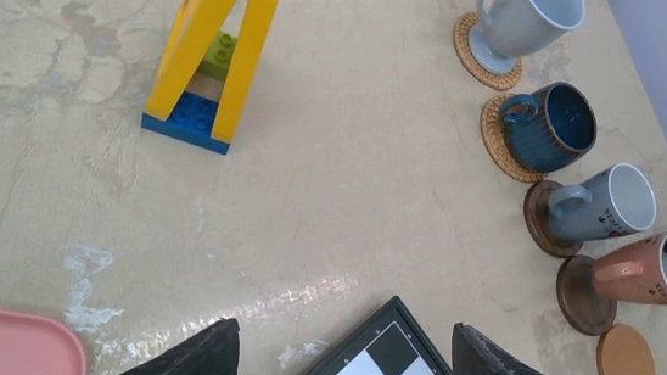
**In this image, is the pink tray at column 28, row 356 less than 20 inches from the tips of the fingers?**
yep

